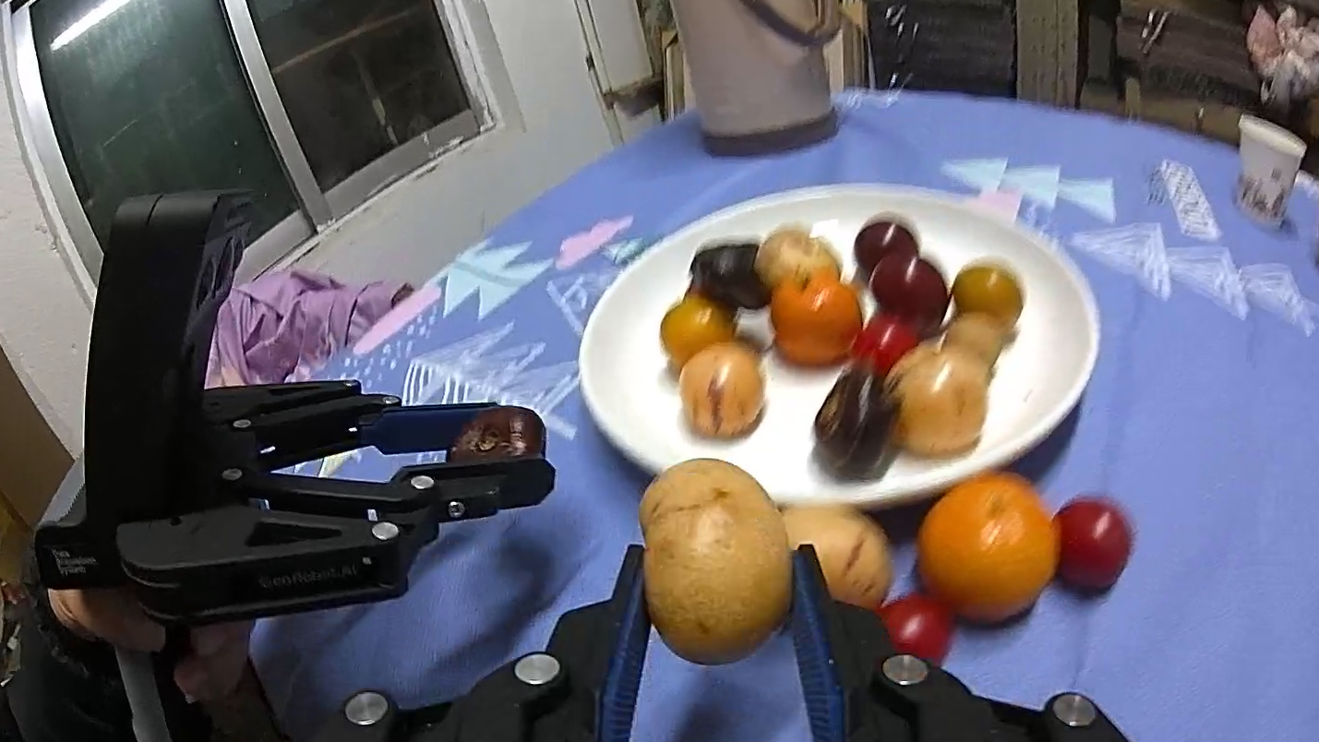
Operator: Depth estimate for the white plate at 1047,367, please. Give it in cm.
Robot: That's 23 centimetres.
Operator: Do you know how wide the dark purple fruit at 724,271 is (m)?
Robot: About 0.03 metres, judging by the image.
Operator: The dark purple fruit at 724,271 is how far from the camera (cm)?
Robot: Maybe 25 centimetres.
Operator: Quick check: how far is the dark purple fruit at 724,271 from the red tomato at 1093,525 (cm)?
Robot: Approximately 19 centimetres.
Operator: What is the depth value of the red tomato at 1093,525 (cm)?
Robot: Close to 16 centimetres.
